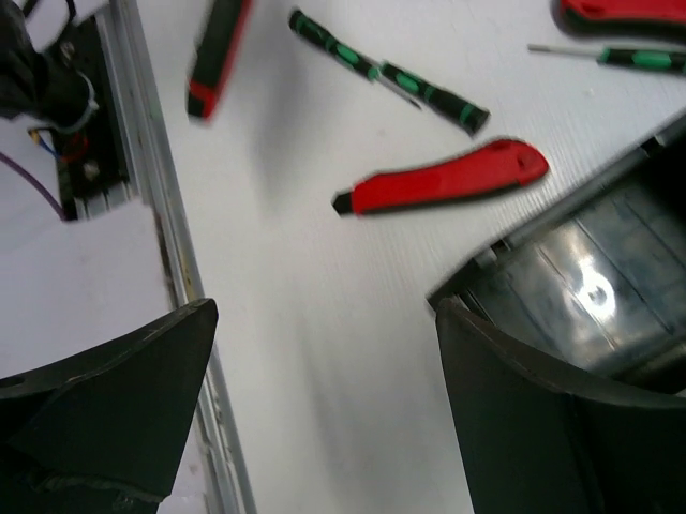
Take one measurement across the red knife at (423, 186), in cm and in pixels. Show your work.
Actual size: about 15.7 cm
Edges: (336, 211), (542, 154)
Apparent size = sqrt((542 - 336)^2 + (211 - 154)^2) = 214 px
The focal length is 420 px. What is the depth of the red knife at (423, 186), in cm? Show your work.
Depth = focal length * actual size / apparent size = 420 * 15.7 / 214 = 30.8 cm
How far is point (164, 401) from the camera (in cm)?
10.8
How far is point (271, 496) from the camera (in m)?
0.35
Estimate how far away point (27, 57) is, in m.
0.36
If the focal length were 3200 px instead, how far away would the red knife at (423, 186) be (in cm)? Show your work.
Depth = focal length * actual size / apparent size = 3200 * 15.7 / 214 = 234.8 cm
